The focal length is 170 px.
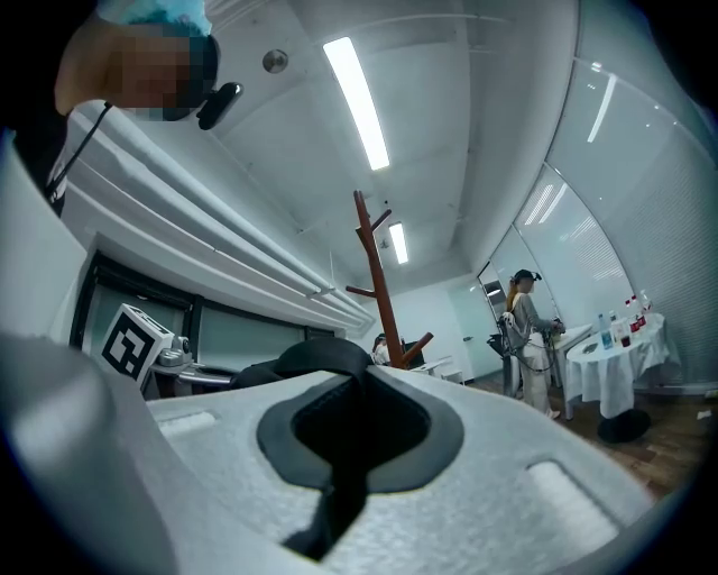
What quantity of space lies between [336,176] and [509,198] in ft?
8.462

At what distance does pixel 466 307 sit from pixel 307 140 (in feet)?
14.805

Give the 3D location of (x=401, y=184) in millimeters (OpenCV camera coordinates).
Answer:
(631, -1576, 2490)

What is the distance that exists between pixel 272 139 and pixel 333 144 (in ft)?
2.427

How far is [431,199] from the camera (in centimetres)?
284.8

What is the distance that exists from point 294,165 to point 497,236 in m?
3.447

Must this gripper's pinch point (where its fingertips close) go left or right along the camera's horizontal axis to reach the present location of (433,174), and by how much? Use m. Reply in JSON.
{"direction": "right", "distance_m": 1.170}

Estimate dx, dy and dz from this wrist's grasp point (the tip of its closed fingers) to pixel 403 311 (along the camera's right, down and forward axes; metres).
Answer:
(1.089, 0.713, 4.233)

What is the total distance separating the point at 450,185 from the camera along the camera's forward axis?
260.7cm

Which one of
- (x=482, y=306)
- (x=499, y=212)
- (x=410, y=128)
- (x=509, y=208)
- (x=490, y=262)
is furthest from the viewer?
(x=482, y=306)

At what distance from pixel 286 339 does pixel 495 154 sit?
13.612ft

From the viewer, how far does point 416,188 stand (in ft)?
8.502

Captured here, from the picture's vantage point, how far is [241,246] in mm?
1156

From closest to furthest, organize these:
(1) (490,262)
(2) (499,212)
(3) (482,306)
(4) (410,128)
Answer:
(4) (410,128), (2) (499,212), (1) (490,262), (3) (482,306)

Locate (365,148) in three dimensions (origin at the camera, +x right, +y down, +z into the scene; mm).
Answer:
(30, -1260, 1363)

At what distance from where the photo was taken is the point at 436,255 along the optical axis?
4.538 meters

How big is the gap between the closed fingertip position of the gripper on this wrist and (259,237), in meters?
1.318

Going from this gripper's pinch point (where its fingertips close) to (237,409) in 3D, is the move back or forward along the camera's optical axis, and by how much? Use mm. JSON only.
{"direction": "back", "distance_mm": 51}

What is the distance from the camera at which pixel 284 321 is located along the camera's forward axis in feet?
7.753

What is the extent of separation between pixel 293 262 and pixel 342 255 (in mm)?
2383

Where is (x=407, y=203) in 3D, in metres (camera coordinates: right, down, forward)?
(0.834, -1.431, 2.881)

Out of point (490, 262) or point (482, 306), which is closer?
point (490, 262)

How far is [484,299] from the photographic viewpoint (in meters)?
3.692

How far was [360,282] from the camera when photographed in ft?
16.199

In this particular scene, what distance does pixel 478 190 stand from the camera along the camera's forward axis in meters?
2.571

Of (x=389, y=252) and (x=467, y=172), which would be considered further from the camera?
(x=389, y=252)

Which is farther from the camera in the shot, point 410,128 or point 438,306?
point 438,306
